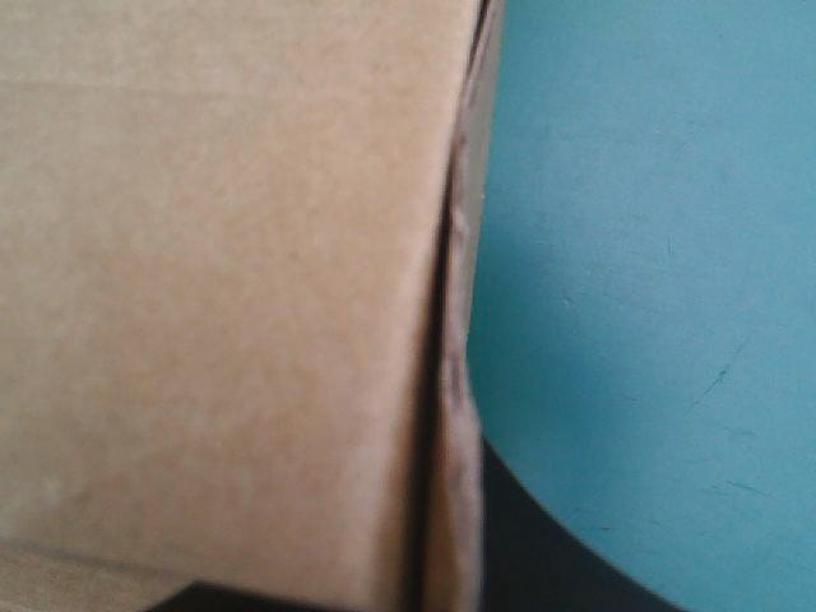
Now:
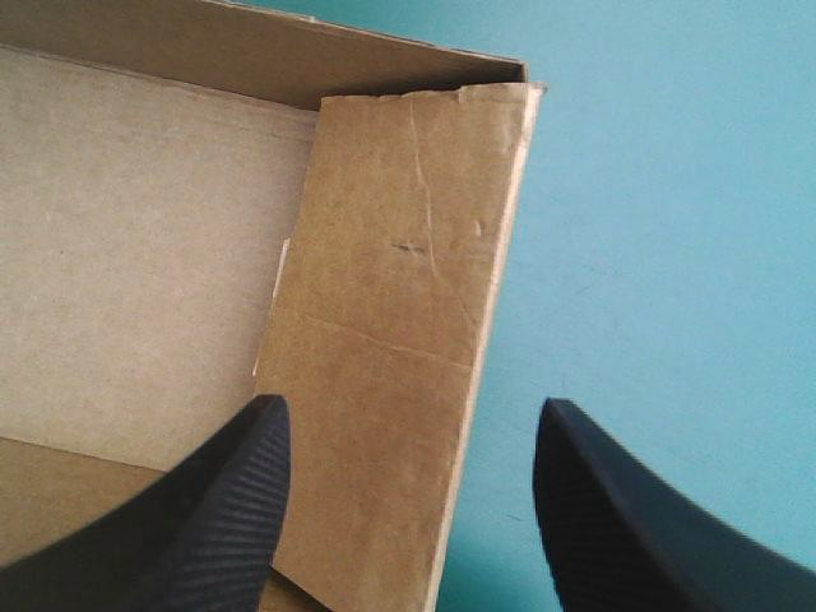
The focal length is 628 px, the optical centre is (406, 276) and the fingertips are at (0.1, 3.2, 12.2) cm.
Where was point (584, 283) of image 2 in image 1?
[682, 138]
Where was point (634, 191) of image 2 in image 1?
[730, 30]
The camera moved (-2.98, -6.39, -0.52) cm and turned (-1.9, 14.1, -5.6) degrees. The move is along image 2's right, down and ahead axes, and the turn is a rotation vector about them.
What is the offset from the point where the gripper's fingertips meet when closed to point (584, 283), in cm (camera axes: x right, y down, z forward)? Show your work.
Match in image 1: (682, 138)
Lens distortion: small
With the camera's turn undone = (682, 138) rotated by (1.9, -14.1, 5.6) degrees = (526, 146)
Disparity in y = 146 - 283 = -137 px
Pixels from centre = 146 - 276 = -130 px
Depth = (focal length * move down - pixels from centre * move ahead) / disparity = (628 * (-6.39) - (-130) * (-0.52)) / (-137) = (-4012.92 - 67.6) / (-137) = -4080.52 / (-137) = 29.8 cm
Right of the camera = (x - centre x) * depth / focal length = (584 - 406) * 29.8 / 628 = 8.4 cm
Down from the camera = (y - centre y) * depth / focal length = (283 - 276) * 29.8 / 628 = 0.3 cm
From the fingertips = (right, down, depth) - fingertips = (8.4, 0.3, 29.8) - (0.1, 3.2, 12.2) = (8.3, -2.9, 17.6) cm
Would closing now pinch that exact spot? no
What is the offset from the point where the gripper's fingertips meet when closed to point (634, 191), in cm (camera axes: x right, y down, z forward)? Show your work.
Match in image 1: (730, 30)
Lens distortion: small
With the camera's turn undone = (730, 30) rotated by (1.9, -14.1, 5.6) degrees = (577, 53)
Disparity in y = 53 - 191 = -138 px
Pixels from centre = 53 - 276 = -223 px
Depth = (focal length * move down - pixels from centre * move ahead) / disparity = (628 * (-6.39) - (-223) * (-0.52)) / (-138) = (-4012.92 - 115.96) / (-138) = -4128.88 / (-138) = 29.9 cm
Right of the camera = (x - centre x) * depth / focal length = (634 - 406) * 29.9 / 628 = 10.9 cm
Down from the camera = (y - centre y) * depth / focal length = (191 - 276) * 29.9 / 628 = -4.0 cm
From the fingertips = (right, down, depth) - fingertips = (10.9, -4.0, 29.9) - (0.1, 3.2, 12.2) = (10.8, -7.2, 17.7) cm
Would closing now pinch that exact spot? no
